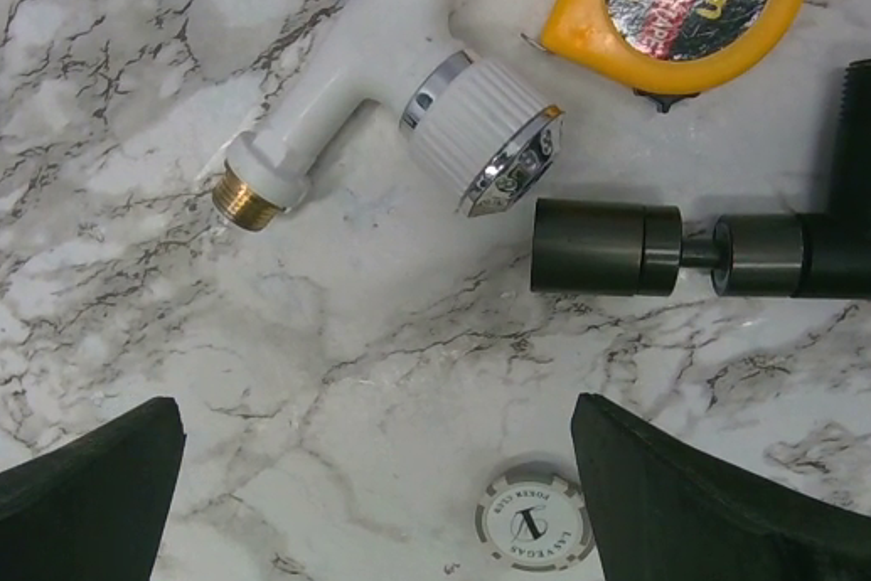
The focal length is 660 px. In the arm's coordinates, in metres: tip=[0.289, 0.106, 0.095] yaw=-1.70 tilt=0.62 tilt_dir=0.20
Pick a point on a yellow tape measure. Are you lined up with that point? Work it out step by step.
Yellow tape measure: at (671, 7)
Where the gripper would land if it went straight down: (439, 317)
Gap right in the image ≈ 0.063 m
Gap up in the image ≈ 0.091 m
Image right, in the arm's axes = (cos(yaw), sin(yaw)) = (cos(-1.70), sin(-1.70)) = (-0.129, -0.992)
Image up, in the arm's axes = (-sin(yaw), cos(yaw)) = (0.992, -0.129)
Move = gap right × image right + gap up × image up = 0.063 × (-0.129, -0.992) + 0.091 × (0.992, -0.129) = (0.082, -0.074) m
Goal = tip + move = (0.289, 0.106) + (0.082, -0.074) = (0.371, 0.032) m
Distance to move = √(0.082² + (-0.074)²) = 0.110 m
Lined up (within 0.02 m)? 0.110 ≥ 0.02, so no
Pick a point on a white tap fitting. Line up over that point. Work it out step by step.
White tap fitting: at (484, 130)
Where the gripper would land if it went straight down: (439, 317)
Gap right in the image ≈ 0.018 m
Gap up in the image ≈ 0.061 m
Image right, in the arm's axes = (cos(yaw), sin(yaw)) = (cos(-1.70), sin(-1.70)) = (-0.129, -0.992)
Image up, in the arm's axes = (-sin(yaw), cos(yaw)) = (0.992, -0.129)
Move = gap right × image right + gap up × image up = 0.018 × (-0.129, -0.992) + 0.061 × (0.992, -0.129) = (0.058, -0.026) m
Goal = tip + move = (0.289, 0.106) + (0.058, -0.026) = (0.347, 0.080) m
Distance to move = √(0.058² + (-0.026)²) = 0.064 m
Lined up already (within 0.02 m)? 0.064 ≥ 0.02, so no
